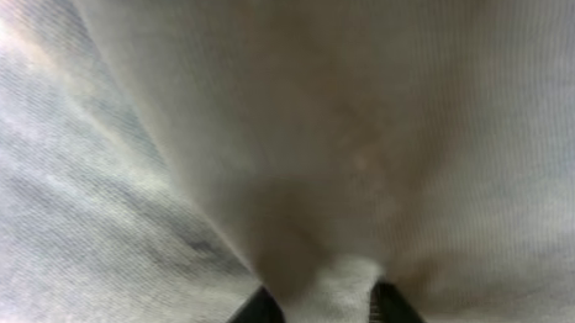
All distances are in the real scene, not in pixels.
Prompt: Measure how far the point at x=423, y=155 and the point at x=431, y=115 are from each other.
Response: 9 mm

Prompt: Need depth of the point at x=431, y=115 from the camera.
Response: Roughly 72 mm.

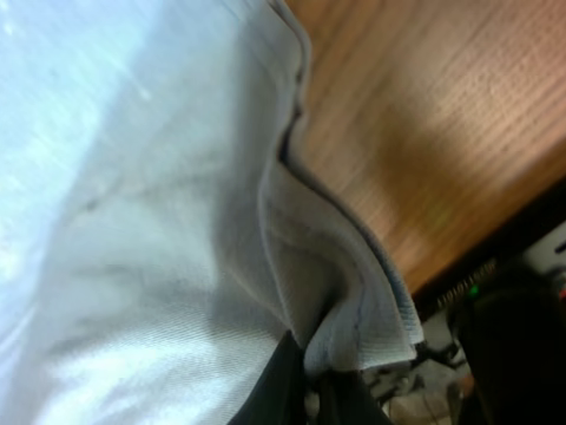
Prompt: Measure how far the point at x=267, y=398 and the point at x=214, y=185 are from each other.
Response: 150 mm

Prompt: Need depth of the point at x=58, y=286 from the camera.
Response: Roughly 256 mm.

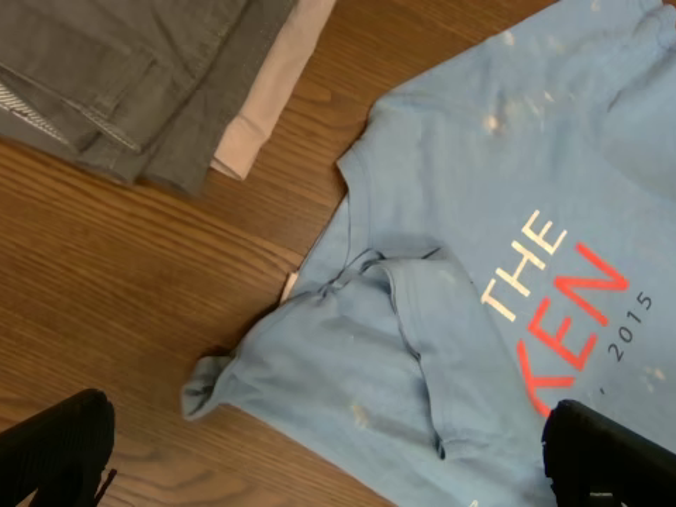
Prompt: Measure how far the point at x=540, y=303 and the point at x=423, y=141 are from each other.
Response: 155 mm

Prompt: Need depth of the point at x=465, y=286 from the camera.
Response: Roughly 344 mm.

